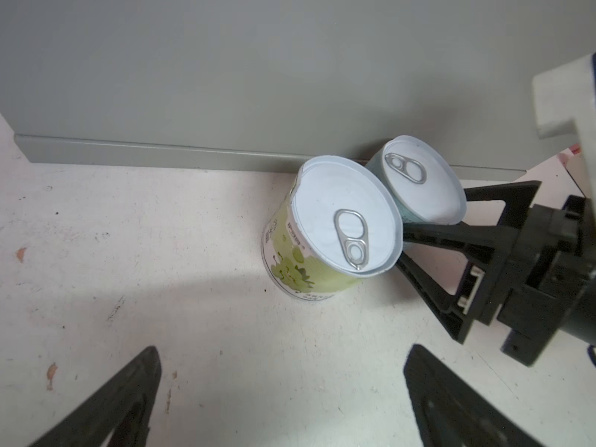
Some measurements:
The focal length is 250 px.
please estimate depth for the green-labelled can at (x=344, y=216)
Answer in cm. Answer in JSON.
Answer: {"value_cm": 14.8}
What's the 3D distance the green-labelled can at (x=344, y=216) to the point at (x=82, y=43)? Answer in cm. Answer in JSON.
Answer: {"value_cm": 15.0}
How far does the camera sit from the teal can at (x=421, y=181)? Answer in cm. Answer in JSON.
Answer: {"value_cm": 18.8}
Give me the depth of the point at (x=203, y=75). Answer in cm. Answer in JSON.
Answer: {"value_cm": 13.2}
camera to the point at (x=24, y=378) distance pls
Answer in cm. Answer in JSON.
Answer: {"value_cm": 11.1}
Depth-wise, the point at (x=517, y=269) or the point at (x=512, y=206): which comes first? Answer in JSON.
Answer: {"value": "point at (x=517, y=269)"}
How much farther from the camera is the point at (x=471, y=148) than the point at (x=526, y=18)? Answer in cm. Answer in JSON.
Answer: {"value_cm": 11.9}
